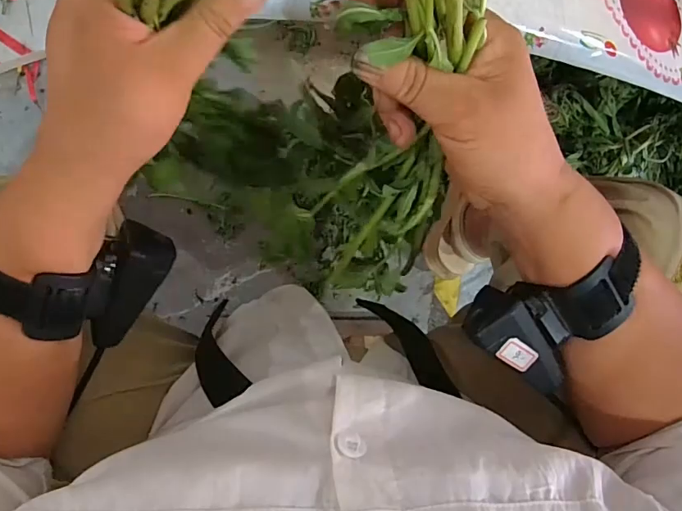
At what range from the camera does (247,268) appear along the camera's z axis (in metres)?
0.740

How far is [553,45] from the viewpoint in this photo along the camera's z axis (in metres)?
0.249

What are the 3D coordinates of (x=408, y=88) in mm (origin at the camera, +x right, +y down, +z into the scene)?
(30, -70, 203)

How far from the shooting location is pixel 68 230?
0.185 m

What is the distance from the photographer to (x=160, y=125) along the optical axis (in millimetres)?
180

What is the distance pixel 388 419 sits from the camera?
214 mm

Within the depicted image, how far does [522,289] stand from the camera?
27.4 centimetres

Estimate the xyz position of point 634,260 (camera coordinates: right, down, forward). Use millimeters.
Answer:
(156, 1, 232)

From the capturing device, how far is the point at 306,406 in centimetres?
21.9

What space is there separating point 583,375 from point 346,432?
15.3 centimetres

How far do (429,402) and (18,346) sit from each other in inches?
7.80

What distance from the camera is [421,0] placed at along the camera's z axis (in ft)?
0.594

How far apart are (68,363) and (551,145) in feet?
0.859

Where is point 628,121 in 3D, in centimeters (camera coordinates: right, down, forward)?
(50.4, -22.6, 73.7)

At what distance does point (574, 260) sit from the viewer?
229 mm
